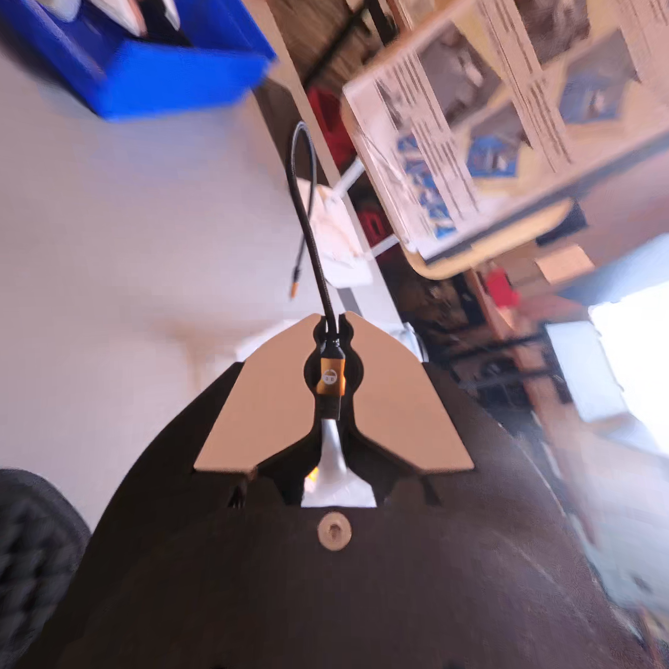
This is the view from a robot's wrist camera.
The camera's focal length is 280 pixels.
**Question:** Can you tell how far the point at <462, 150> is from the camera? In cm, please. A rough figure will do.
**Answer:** 41

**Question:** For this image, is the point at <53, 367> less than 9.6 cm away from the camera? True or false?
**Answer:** False.

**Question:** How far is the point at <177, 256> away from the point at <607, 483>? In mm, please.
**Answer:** 5799

